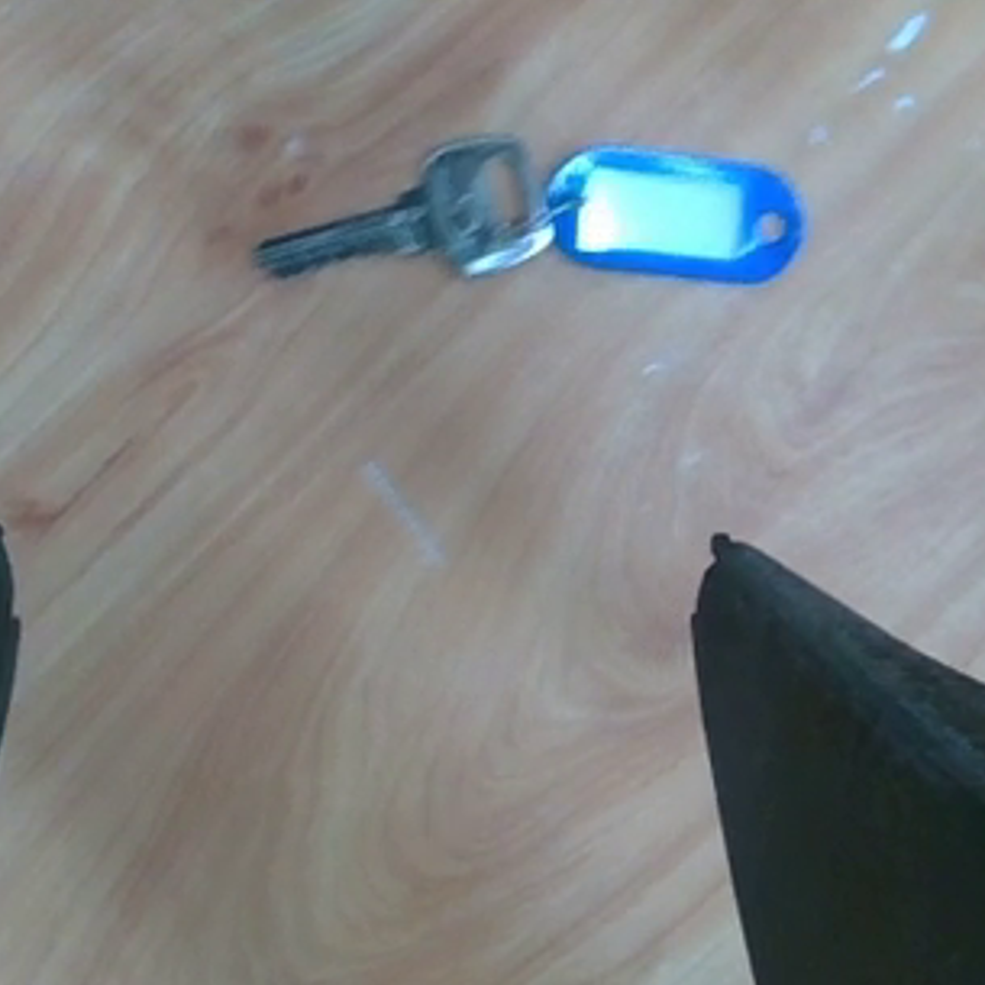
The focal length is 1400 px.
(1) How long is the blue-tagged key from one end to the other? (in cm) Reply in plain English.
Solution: 4.8 centimetres or so.
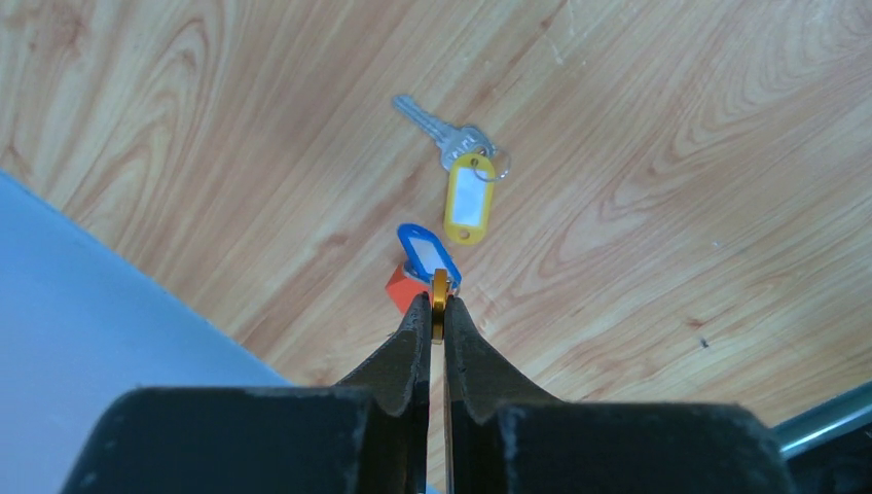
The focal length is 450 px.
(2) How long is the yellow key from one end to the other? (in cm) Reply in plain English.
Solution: 4.8 centimetres or so.
